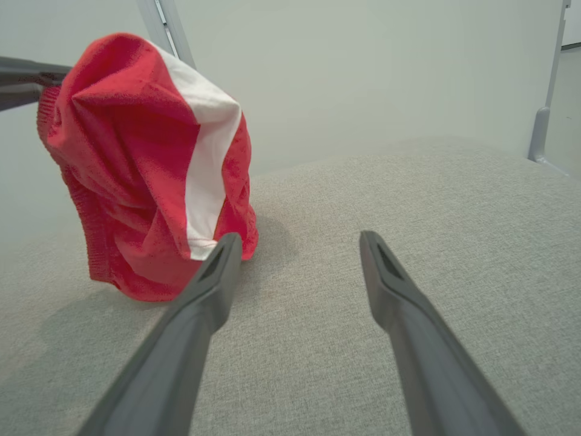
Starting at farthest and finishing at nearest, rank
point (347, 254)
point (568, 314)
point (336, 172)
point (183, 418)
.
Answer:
point (336, 172)
point (347, 254)
point (568, 314)
point (183, 418)

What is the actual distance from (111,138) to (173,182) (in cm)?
4.8

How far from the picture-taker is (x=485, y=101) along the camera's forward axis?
0.83m

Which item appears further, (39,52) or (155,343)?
(39,52)

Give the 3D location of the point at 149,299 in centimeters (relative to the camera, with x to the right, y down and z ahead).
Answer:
(-12.8, 7.5, 27.1)

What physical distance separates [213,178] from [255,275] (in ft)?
0.35

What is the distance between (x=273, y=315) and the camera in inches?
9.70

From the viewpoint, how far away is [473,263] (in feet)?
0.83

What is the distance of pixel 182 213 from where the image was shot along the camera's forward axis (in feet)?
0.71

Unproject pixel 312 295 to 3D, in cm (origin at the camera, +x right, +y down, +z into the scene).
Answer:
(1.9, 6.7, 25.6)

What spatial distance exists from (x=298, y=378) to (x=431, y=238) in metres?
0.18

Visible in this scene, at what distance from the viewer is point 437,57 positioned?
0.77 meters

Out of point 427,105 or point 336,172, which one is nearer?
point 336,172

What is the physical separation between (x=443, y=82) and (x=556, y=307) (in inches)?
30.00

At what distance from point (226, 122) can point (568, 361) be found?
28.0 cm

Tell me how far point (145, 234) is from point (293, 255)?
0.450 ft

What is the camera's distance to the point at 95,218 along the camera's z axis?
0.778 ft

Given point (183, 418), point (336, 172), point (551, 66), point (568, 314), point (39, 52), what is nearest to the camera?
point (183, 418)

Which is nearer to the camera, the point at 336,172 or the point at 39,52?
the point at 336,172

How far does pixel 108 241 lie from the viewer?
0.25m

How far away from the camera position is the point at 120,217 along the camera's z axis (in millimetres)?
236

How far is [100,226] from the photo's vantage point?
0.24m

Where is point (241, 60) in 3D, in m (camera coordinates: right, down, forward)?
(-0.121, -0.384, 0.725)
